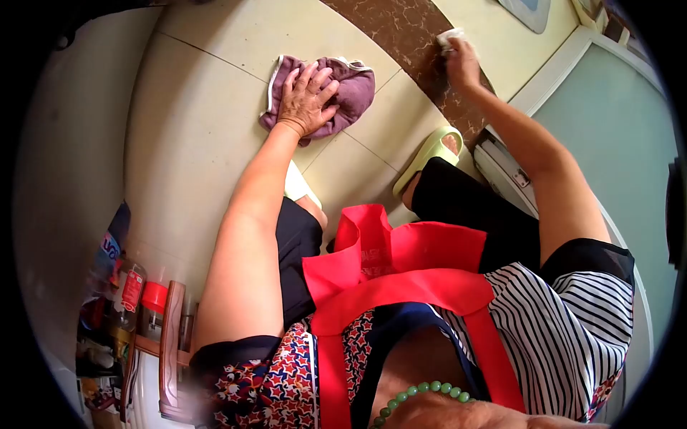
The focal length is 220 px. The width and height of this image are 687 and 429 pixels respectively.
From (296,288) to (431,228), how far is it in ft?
0.735

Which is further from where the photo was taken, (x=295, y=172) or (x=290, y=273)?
(x=295, y=172)

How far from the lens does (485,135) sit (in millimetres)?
530

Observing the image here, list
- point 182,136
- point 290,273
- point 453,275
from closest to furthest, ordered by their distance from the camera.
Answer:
point 453,275, point 290,273, point 182,136

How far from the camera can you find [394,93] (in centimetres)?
41.9

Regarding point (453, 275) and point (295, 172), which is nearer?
point (453, 275)

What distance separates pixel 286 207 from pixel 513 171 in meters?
0.557

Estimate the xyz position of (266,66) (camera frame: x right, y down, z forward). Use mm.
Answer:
(-159, -286, 336)

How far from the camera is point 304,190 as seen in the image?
537 millimetres

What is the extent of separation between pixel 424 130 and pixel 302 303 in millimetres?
472

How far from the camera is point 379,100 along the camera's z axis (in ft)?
1.420

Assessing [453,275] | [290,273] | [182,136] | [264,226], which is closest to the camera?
[453,275]

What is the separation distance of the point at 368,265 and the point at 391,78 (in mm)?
400

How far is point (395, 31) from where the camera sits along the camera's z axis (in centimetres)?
31.4

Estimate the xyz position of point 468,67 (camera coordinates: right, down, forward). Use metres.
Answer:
(0.228, -0.278, 0.305)

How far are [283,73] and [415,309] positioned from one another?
43.6cm

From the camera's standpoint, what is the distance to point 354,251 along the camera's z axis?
0.328 m

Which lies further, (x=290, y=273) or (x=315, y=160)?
(x=315, y=160)

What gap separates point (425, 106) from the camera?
45.0 centimetres

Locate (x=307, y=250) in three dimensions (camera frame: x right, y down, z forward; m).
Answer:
(-0.083, 0.073, 0.432)

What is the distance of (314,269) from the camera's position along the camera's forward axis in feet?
1.065

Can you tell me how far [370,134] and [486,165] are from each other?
340mm

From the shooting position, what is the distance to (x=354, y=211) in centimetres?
43.7
